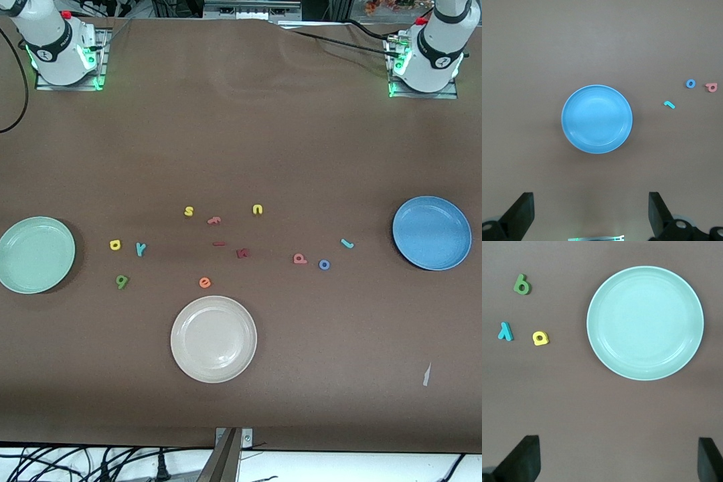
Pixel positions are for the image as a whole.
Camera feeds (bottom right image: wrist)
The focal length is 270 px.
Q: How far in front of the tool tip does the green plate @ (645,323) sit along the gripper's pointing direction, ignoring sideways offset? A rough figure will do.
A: 32 cm
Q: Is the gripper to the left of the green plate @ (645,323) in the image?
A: yes
